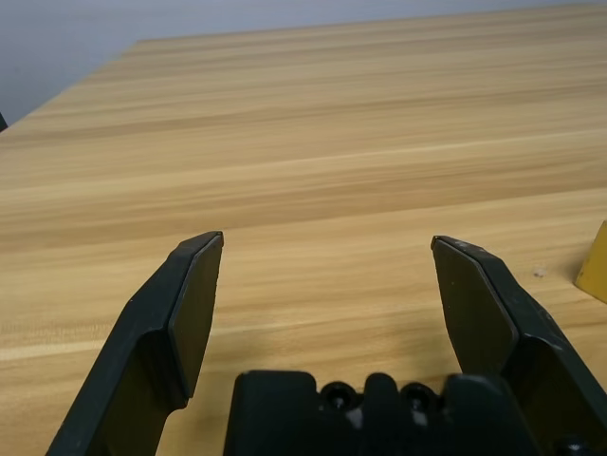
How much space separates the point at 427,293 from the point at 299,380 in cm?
11.5

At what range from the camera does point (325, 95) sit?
42.7 cm

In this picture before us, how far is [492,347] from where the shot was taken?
0.277 feet

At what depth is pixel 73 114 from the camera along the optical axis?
43.2 centimetres

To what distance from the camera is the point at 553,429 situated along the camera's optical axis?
71 mm

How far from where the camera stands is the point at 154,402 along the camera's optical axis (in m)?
0.077

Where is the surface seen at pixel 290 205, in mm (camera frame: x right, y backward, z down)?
(-8, -233, -16)

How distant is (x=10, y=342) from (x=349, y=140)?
25.8 cm

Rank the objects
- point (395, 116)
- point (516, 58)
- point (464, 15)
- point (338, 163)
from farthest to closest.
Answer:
point (464, 15) > point (516, 58) > point (395, 116) > point (338, 163)

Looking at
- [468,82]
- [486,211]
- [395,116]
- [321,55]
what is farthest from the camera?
[321,55]

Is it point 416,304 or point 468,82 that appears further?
point 468,82

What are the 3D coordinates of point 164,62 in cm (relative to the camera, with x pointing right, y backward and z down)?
(-24.1, -64.2, -29.1)

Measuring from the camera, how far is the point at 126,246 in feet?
0.682

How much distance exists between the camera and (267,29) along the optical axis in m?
0.755

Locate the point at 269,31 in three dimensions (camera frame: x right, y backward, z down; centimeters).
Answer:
(-7.1, -77.2, -41.3)

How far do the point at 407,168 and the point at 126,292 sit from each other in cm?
19.5

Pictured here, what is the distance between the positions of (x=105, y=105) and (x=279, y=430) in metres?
0.499

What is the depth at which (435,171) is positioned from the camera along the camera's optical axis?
0.848 ft

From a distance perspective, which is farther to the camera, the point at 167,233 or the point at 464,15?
the point at 464,15

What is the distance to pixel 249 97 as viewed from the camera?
17.32 inches

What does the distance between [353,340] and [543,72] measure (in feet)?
1.517

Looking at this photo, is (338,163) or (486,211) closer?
(486,211)

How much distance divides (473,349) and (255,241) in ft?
0.434
